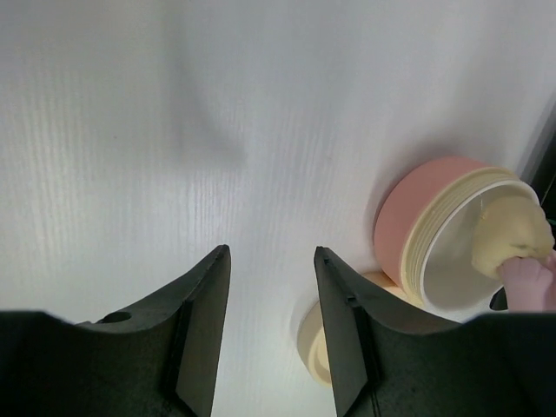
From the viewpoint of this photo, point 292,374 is 308 mm away.
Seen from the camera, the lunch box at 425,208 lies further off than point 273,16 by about 46 mm.
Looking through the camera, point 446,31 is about 218 mm away.
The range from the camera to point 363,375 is 73 mm.
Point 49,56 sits 151 mm from the camera.
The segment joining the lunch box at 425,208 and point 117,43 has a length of 201 mm.
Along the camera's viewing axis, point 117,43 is 159 mm out.
